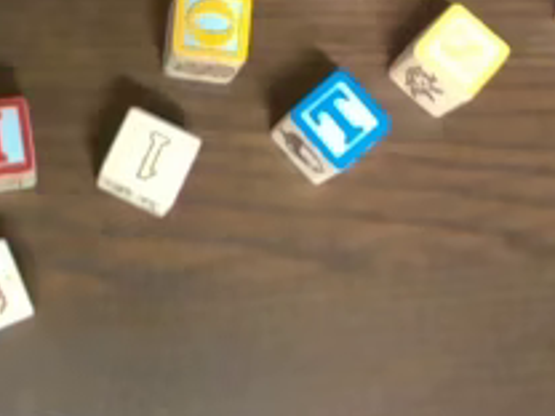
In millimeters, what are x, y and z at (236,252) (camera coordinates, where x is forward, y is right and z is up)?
(363, -19, -18)

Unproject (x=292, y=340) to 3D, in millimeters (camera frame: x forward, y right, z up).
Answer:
(363, 4, -54)

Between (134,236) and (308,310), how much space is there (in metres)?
0.08

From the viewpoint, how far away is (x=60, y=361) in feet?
1.11

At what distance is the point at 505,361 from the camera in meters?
0.39

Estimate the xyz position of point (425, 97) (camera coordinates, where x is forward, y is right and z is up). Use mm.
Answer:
(384, 60, 47)

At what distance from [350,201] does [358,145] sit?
3.6cm

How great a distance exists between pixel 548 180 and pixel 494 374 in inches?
3.46

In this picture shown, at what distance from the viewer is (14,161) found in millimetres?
314

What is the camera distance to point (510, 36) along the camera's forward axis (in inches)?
16.16

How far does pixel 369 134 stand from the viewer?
0.35 meters

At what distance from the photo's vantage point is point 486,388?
382mm

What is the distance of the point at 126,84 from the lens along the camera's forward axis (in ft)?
1.19

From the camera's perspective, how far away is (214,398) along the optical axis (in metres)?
0.35

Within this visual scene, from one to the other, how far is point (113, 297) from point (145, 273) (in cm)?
1.6

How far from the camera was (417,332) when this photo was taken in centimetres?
37.8
